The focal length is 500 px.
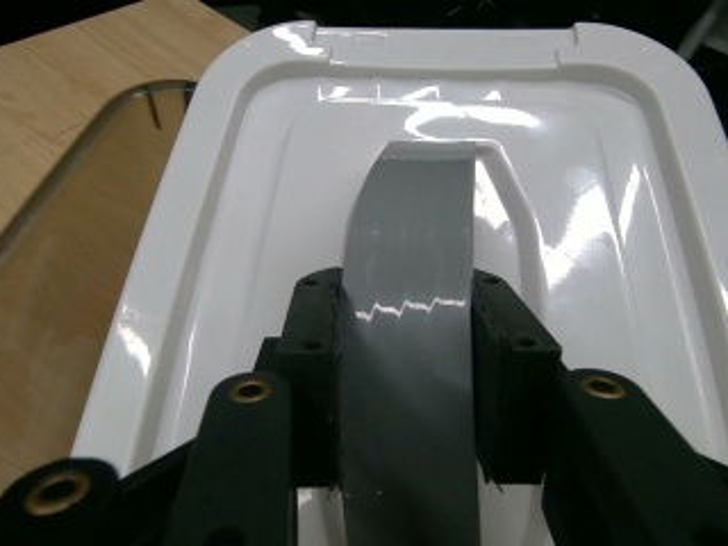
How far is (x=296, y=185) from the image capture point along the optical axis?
7.85 inches

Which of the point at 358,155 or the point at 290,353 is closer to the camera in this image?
the point at 290,353

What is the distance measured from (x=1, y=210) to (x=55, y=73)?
18.3 cm

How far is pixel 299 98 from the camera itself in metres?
0.222

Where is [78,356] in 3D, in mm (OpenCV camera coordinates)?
(-179, 52, 306)

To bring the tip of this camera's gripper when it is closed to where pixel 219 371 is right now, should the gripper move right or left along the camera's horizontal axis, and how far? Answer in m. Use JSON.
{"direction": "left", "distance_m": 0.055}

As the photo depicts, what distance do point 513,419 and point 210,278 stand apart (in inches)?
5.16

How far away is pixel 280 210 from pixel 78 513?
5.92 inches

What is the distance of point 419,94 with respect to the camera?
8.66 inches

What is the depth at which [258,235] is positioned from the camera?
18.9cm

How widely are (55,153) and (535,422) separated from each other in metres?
0.455

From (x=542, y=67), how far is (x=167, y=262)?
0.578ft

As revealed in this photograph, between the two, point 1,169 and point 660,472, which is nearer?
point 660,472

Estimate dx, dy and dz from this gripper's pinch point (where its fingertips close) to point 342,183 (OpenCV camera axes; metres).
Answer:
(-0.016, -0.043, 0.087)

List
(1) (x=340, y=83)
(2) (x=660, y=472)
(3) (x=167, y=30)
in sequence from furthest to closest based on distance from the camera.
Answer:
(3) (x=167, y=30)
(1) (x=340, y=83)
(2) (x=660, y=472)

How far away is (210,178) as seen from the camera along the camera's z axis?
0.192 m

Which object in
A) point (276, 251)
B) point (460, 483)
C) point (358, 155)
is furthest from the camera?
point (358, 155)

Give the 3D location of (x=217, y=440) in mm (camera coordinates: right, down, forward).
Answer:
(-18, 20, 60)

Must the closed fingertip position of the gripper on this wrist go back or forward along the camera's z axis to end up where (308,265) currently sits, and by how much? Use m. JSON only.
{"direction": "forward", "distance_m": 0.069}

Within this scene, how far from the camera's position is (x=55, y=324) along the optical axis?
316mm

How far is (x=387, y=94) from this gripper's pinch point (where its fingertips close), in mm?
139

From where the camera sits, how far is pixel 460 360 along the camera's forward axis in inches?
3.39

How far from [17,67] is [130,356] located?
47.2 centimetres

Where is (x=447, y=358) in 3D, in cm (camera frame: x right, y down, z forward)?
(1.4, 1.5, 8.6)

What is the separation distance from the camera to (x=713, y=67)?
5.711 ft

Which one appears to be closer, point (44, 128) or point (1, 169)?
point (1, 169)

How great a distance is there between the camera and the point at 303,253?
0.605 ft
